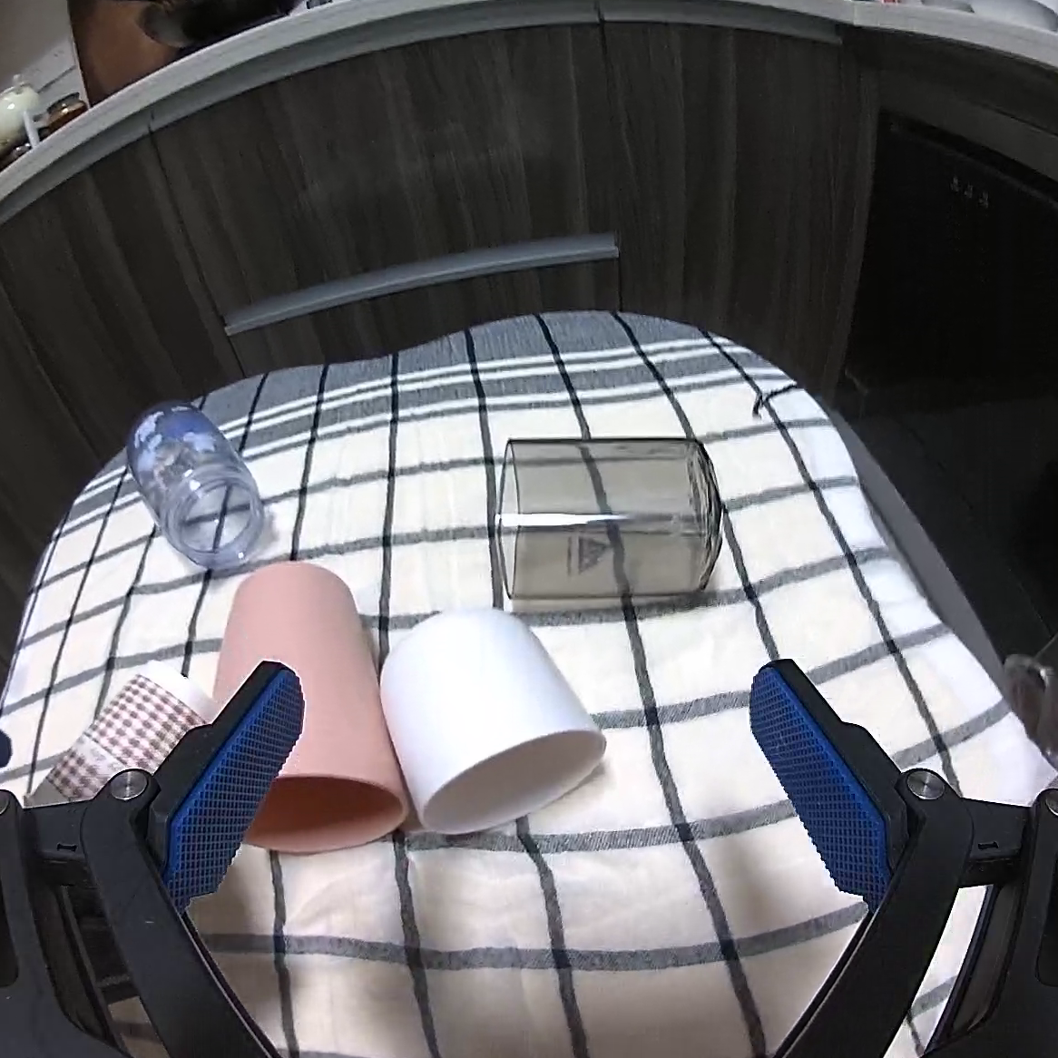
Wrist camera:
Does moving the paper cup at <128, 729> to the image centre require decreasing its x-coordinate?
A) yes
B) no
B
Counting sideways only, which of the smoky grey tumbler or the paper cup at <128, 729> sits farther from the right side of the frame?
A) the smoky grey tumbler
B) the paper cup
B
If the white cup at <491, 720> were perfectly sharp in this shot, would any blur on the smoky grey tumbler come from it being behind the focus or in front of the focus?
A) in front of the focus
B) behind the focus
B
